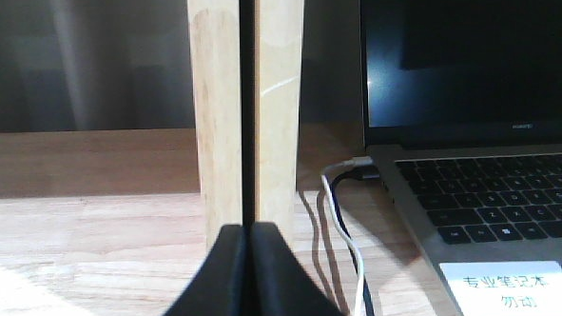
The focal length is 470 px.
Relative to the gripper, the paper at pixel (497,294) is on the right.
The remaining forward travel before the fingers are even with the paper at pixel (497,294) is 12.8 centimetres.
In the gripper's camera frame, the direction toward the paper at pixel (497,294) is down.
